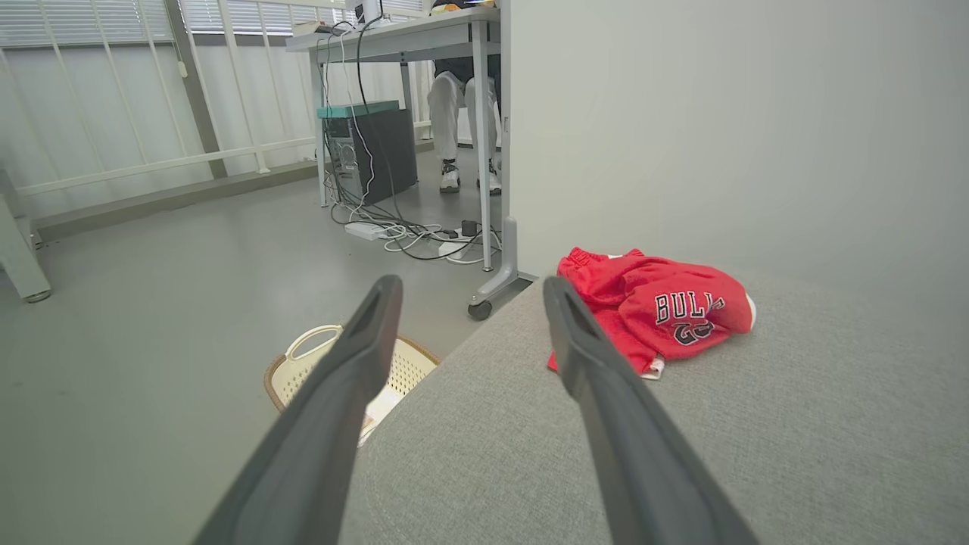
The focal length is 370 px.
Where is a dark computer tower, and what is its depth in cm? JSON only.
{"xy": [384, 126], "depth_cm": 195.3}
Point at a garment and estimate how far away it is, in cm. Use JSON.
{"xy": [671, 307], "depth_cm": 30.9}
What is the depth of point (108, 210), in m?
2.003
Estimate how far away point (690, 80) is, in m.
0.676
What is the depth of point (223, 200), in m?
2.381
